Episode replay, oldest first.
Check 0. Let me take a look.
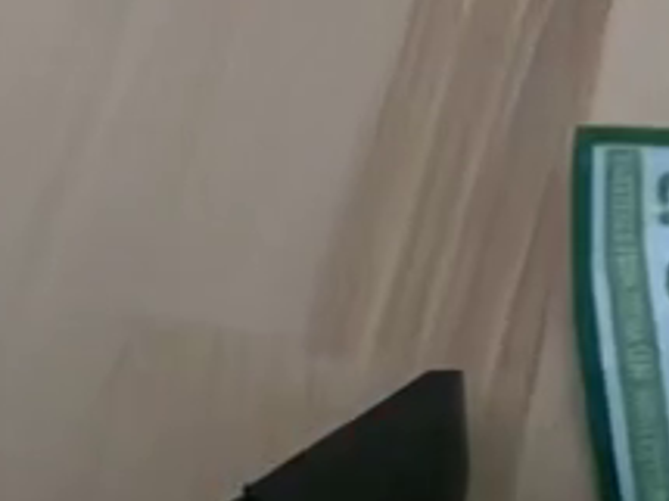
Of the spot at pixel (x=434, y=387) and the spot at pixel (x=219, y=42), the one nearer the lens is the spot at pixel (x=434, y=387).
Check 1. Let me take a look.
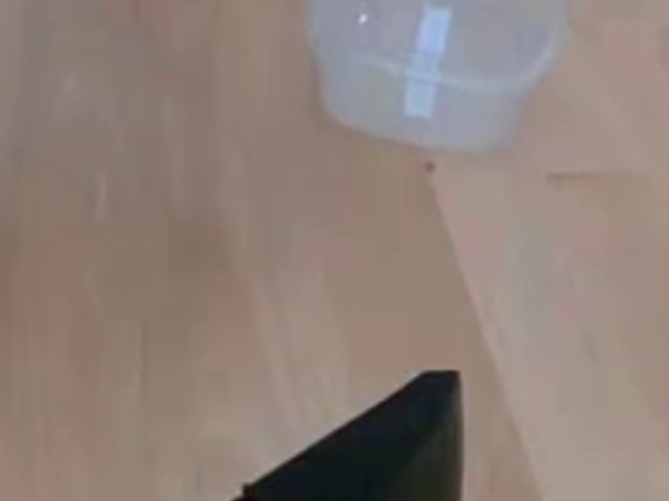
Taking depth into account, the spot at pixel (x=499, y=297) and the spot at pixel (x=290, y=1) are 18.3 cm apart.
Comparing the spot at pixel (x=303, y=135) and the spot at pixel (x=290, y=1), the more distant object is the spot at pixel (x=290, y=1).
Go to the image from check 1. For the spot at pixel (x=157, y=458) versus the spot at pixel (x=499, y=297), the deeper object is the spot at pixel (x=499, y=297).
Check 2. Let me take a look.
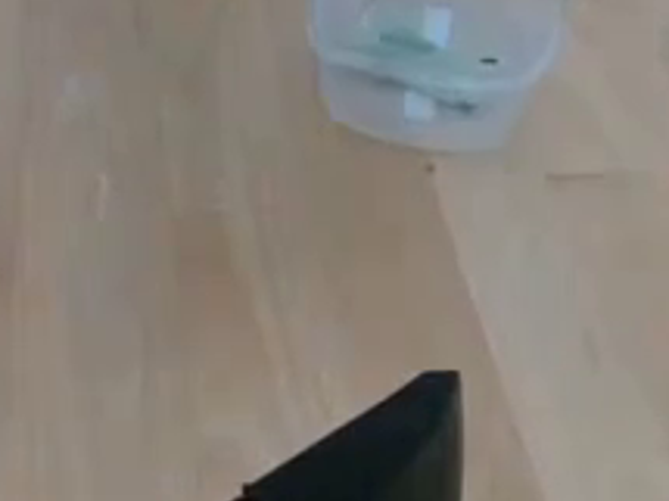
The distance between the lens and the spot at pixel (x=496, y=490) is 29.2 cm.
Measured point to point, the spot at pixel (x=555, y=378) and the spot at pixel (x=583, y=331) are 2.4 cm apart.
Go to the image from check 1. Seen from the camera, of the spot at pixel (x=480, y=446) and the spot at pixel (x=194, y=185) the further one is the spot at pixel (x=194, y=185).
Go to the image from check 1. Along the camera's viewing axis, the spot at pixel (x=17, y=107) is 38.9 cm out.
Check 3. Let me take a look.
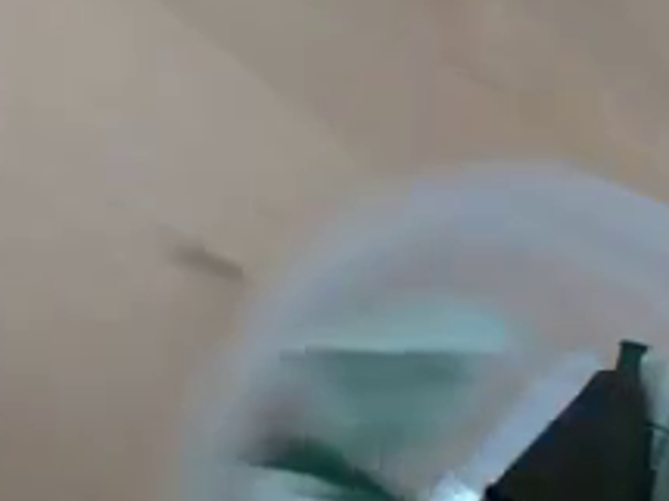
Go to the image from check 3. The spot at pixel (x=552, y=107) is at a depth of 22.0 cm.
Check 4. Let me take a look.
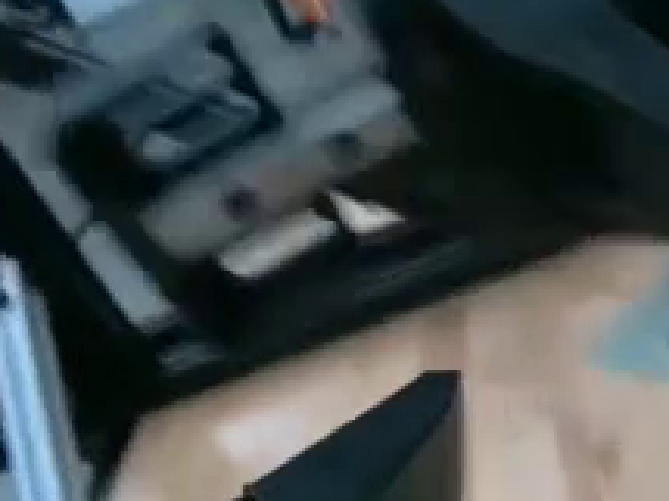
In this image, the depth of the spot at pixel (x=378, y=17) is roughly 15.4 cm.
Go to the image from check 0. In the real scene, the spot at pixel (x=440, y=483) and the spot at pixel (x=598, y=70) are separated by 5.0 cm, point to point.
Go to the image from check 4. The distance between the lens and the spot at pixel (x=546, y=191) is 16.8 cm.
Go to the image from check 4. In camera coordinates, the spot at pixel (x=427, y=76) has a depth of 15.9 cm.
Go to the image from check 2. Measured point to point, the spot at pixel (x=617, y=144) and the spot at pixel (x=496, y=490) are 17.9 cm apart.
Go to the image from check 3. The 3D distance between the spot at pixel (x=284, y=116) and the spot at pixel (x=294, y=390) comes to 5.2 cm.
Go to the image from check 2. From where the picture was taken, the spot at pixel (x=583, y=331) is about 33.6 cm away.
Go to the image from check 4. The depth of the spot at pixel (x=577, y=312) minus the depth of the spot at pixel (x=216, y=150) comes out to 26.0 cm.
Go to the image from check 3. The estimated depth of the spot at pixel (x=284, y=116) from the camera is 20.1 cm.
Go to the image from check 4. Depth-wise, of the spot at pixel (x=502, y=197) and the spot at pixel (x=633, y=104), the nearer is the spot at pixel (x=633, y=104).
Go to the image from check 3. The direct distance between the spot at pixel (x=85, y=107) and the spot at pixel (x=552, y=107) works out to 9.6 cm.
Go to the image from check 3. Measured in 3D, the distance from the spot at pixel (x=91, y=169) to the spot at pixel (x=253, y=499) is 6.5 cm.
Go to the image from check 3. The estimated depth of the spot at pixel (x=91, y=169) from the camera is 18.9 cm.
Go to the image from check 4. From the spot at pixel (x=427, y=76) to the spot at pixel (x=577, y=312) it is 30.6 cm.
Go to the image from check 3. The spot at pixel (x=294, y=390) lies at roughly 19.5 cm from the camera.
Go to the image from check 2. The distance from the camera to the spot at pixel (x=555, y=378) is 32.2 cm.
